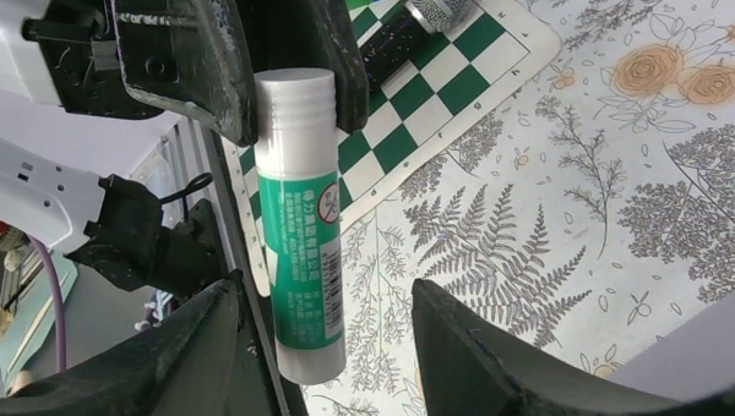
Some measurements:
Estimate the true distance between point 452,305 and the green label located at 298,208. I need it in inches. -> ~1.6in
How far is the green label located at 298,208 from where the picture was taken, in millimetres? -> Roughly 121mm.
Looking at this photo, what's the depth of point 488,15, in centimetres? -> The depth is 46.6cm.
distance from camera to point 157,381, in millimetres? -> About 79mm.
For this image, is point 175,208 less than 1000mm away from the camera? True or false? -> True
